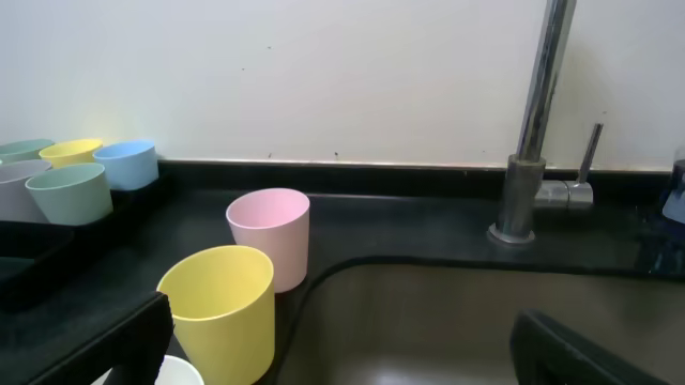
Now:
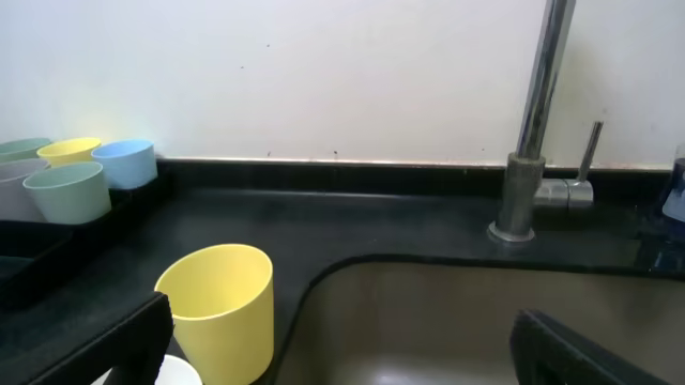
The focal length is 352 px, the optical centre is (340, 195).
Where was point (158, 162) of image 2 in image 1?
[160, 163]
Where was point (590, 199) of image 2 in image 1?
[590, 201]
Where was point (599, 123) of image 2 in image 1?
[600, 125]
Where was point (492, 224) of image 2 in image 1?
[493, 225]
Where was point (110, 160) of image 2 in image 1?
[112, 162]
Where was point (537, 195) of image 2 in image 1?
[537, 196]
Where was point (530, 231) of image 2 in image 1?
[530, 233]
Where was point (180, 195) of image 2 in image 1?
[181, 196]
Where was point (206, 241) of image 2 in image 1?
[207, 242]
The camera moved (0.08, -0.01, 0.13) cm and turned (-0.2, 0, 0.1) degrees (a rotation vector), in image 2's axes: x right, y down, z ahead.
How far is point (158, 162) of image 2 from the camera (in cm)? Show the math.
Same point in image 1: (160, 163)
Lens distortion: small
With the camera's turn undone = (160, 163) rotated by (0.2, 0, -0.1) degrees = (160, 162)
Disparity in x = 160 − 158 = 2 px, too small to triangulate
Depth by eye ≈ 52.5 cm
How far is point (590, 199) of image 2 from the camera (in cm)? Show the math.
Same point in image 1: (590, 201)
Lens distortion: small
With the camera's turn undone = (590, 201) rotated by (0.2, 0, -0.1) degrees = (590, 199)
Disparity in x = 590 − 590 = 0 px, too small to triangulate
Depth by eye ≈ 36.2 cm
